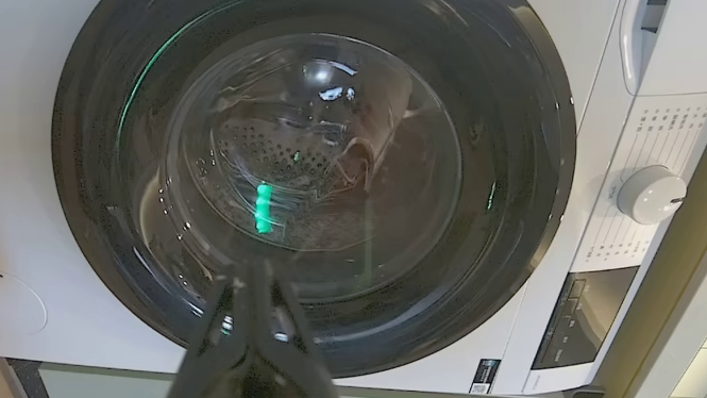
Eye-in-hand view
**Distance of the spot at (17, 62) from camera < 80cm?**
Yes.

**Tell me how far into the scene the spot at (85, 378) sits, measured from the camera. Give it in cm.**
69.6cm.

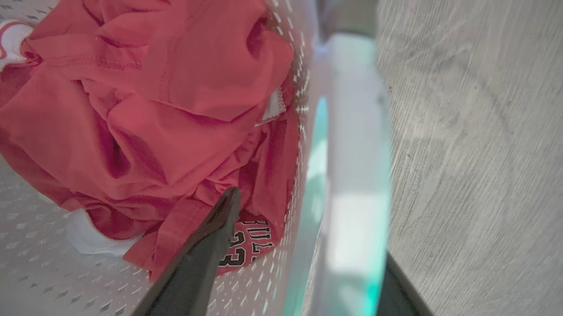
**Distance of the spot at (411, 158) from camera < 10cm?**
No.

**Tell me how far into the scene the spot at (394, 102) sits, measured from the camera. Give it in cm.**
18.8cm.

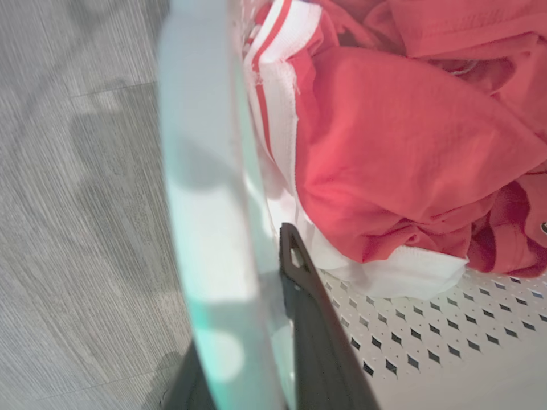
**Distance of the spot at (412, 320) from camera < 40cm?**
Yes.

**Tell me how far into the scene the spot at (1, 335) sits, measured from the camera. Give it in cm.**
29.4cm.

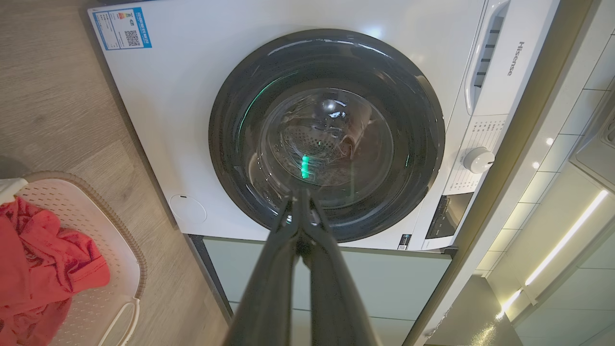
**Distance of the spot at (145, 77) from camera < 30cm?**
No.

**Tell me how far into the scene the spot at (385, 104) sits, measured from the camera. Give it in cm.**
43.5cm.

